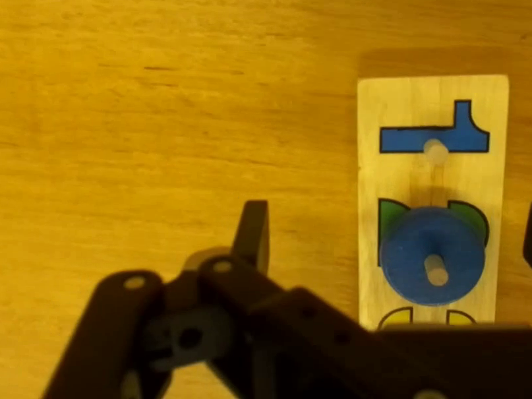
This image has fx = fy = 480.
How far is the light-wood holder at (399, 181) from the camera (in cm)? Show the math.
True size ≈ 5.5 cm
Edge pixels: (358, 201), (502, 201)
Apparent size = 502 − 358 = 144 px
Distance from the camera = focal length × true size ÷ apparent size = 480 × 5.5 ÷ 144 = 18.3 cm
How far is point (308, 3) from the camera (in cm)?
18.0
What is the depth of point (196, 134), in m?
0.196
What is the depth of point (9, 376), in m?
0.233
